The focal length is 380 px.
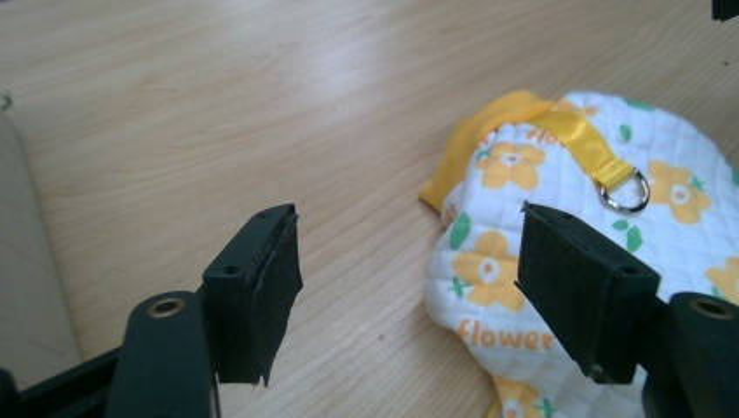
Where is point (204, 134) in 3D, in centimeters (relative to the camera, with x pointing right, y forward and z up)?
(-10.4, 23.9, 4.7)

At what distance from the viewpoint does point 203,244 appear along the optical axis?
19.6cm

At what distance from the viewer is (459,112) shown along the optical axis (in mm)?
259

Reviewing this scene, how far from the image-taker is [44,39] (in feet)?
0.95

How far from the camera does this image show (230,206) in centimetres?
20.9

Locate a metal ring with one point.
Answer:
(626, 188)

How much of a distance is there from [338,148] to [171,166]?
0.328 ft

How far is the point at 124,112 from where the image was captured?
0.25m

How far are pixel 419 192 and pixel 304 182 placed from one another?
0.07 m

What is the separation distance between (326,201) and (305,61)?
13.0 centimetres

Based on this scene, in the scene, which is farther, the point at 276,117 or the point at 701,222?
the point at 276,117

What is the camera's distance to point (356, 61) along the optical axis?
28.6 cm

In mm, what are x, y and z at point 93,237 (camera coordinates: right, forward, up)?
(-144, 195, -15)

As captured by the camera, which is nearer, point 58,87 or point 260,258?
point 260,258

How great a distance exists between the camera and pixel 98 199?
0.21m

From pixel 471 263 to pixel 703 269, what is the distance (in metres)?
0.10

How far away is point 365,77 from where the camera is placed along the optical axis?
0.28 metres

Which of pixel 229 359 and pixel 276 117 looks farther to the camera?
pixel 276 117
